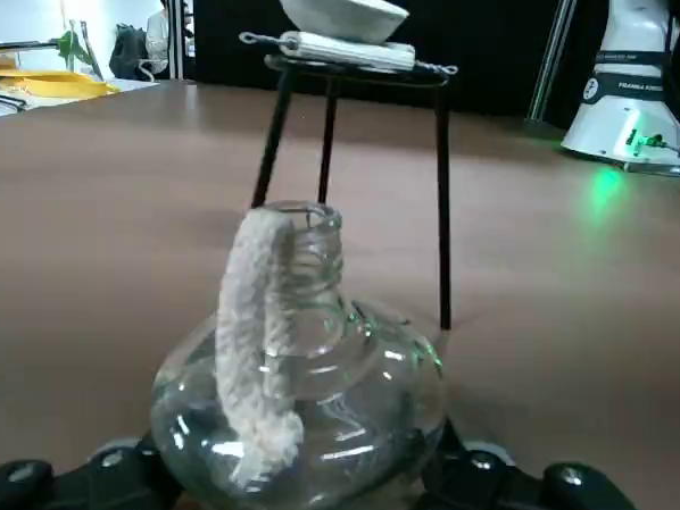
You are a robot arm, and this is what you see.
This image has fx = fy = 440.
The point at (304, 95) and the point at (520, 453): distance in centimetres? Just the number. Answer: 126.3
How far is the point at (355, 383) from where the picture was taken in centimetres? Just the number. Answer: 10.9
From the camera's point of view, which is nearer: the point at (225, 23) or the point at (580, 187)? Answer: point at (580, 187)
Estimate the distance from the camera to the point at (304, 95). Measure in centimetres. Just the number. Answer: 129.3
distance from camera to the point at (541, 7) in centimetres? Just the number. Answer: 123.7
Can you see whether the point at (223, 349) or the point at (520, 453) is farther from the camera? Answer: point at (520, 453)
